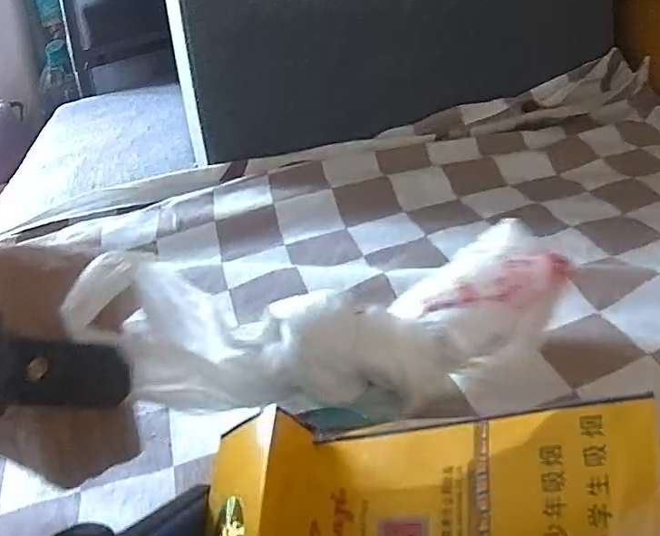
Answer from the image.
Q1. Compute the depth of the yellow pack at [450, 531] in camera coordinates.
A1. I'd estimate 10.5 cm.

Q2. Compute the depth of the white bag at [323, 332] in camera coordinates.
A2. I'd estimate 19.0 cm.

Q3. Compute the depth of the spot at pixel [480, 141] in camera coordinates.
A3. I'd estimate 48.1 cm.

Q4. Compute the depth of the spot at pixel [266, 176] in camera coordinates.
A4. I'd estimate 46.1 cm.

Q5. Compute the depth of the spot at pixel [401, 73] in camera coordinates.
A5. I'd estimate 48.5 cm.

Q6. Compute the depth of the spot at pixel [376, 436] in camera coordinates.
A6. I'd estimate 12.0 cm.

